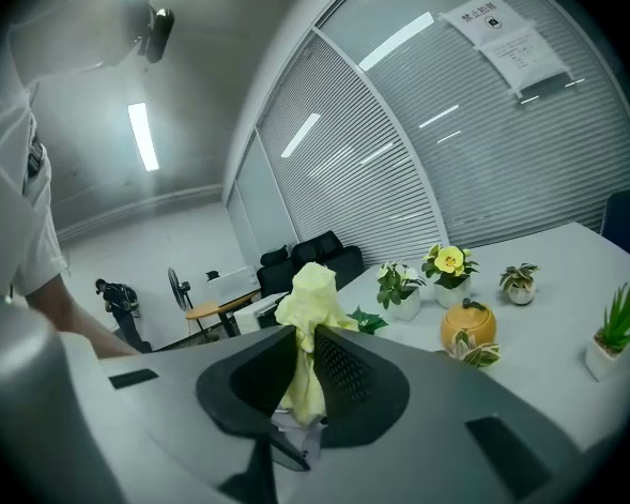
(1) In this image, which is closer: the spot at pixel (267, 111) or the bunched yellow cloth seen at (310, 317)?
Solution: bunched yellow cloth seen at (310, 317)
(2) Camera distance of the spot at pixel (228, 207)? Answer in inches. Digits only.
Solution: 124.2
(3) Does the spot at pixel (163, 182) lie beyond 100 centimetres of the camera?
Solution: Yep
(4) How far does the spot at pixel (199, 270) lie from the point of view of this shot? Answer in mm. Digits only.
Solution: 2819
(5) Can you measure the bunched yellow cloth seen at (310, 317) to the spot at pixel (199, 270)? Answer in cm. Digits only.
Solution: 360.4
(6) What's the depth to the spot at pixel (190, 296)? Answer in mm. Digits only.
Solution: 2641
